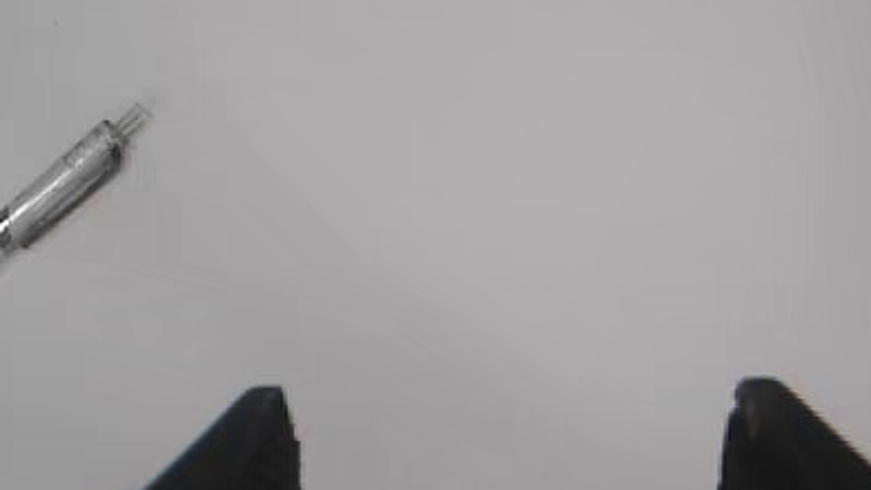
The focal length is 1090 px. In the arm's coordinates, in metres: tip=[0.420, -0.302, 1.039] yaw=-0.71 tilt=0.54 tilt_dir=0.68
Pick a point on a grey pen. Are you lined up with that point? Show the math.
Grey pen: at (99, 154)
Going straight down, the gripper lands at: (414, 338)
Gap right in the image: about -0.106 m
Gap up in the image: about 0.063 m
Image right, in the arm's axes = (cos(yaw), sin(yaw)) = (cos(-0.71), sin(-0.71)) = (0.758, -0.652)
Image up, in the arm's axes = (-sin(yaw), cos(yaw)) = (0.652, 0.758)
Move = gap right * image right + gap up * image up = -0.106 * (0.758, -0.652) + 0.063 * (0.652, 0.758) = (-0.039, 0.117) m
New position = tip + move = (0.420, -0.302) + (-0.039, 0.117) = (0.381, -0.185) m
Distance to move = sqrt((-0.039)^2 + 0.117^2) = 0.123 m
Lined up (within 0.02 m)? 0.123 >= 0.02, so no
